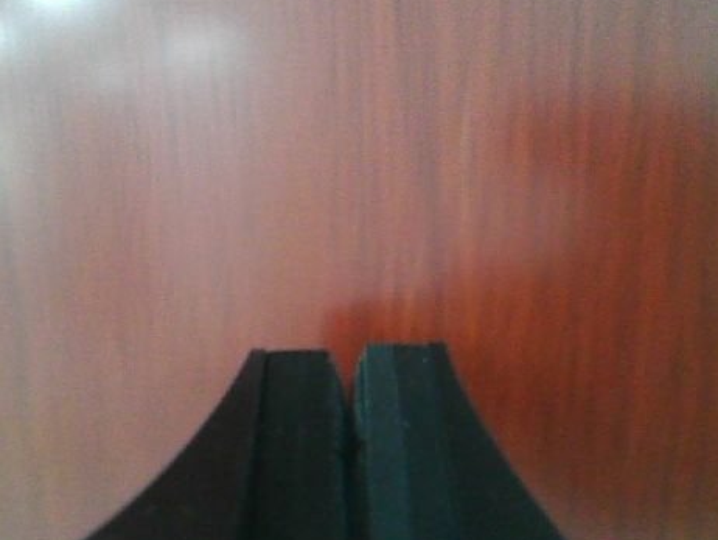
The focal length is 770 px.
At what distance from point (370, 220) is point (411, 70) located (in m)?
0.027

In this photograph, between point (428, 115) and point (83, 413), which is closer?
point (428, 115)

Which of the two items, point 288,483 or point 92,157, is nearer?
point 288,483

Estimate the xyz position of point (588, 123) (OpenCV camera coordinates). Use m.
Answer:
(0.037, -0.023, 0.123)

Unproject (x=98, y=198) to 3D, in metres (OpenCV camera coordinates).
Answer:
(-0.050, -0.014, 0.146)

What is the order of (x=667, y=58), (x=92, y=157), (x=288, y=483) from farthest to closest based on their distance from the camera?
1. (x=92, y=157)
2. (x=667, y=58)
3. (x=288, y=483)

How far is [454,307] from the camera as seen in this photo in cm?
13.4

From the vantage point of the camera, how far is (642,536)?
136mm

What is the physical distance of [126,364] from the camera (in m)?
0.154

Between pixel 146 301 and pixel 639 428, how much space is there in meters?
0.091

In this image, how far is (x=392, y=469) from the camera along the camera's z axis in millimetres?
83

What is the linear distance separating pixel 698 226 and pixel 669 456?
0.039 metres

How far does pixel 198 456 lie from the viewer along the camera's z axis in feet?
0.277

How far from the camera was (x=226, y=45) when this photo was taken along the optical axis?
0.433 ft

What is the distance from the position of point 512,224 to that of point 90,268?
0.081m

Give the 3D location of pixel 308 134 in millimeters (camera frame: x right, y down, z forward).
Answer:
(-9, -24, 132)

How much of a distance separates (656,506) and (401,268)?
0.058 meters

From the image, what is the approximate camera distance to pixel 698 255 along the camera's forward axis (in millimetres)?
124

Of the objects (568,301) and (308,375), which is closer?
(308,375)

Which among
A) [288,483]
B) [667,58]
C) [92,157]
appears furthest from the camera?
[92,157]

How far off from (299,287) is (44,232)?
0.053m

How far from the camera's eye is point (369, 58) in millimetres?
127

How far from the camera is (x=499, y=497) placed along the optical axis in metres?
0.080
